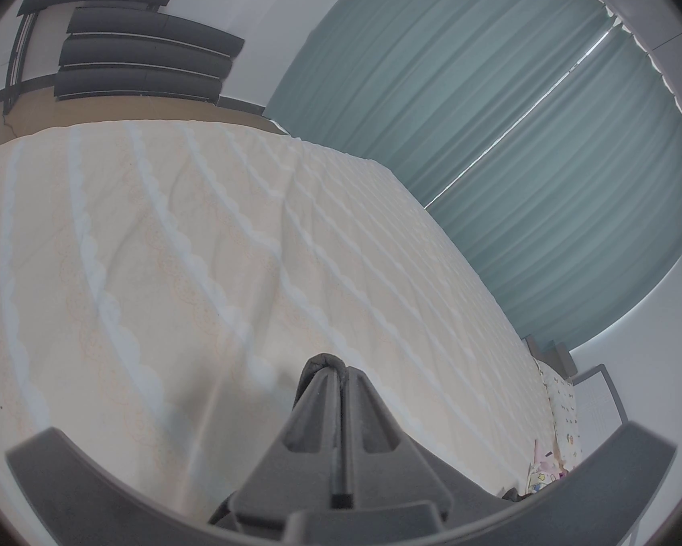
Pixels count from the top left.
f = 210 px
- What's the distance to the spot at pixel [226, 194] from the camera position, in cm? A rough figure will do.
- 22 cm
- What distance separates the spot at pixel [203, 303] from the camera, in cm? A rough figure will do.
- 14 cm
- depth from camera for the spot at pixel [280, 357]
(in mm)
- 157 mm
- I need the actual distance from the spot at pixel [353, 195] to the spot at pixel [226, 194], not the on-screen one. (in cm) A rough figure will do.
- 31 cm
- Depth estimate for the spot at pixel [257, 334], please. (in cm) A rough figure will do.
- 16 cm
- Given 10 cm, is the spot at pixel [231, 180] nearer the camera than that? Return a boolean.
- false
